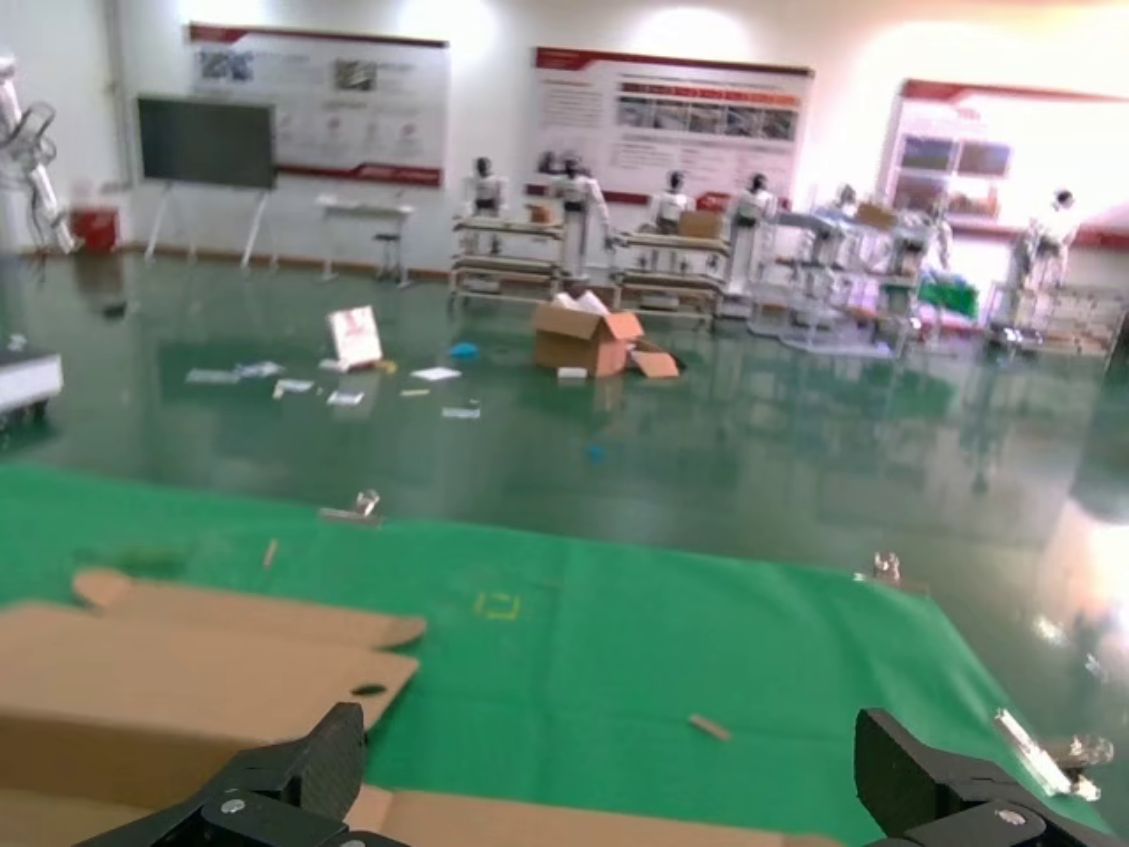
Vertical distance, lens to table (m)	0.363
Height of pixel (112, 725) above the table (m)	0.050
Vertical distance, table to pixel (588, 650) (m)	0.000
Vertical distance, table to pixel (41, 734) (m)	0.041
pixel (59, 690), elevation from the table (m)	0.044
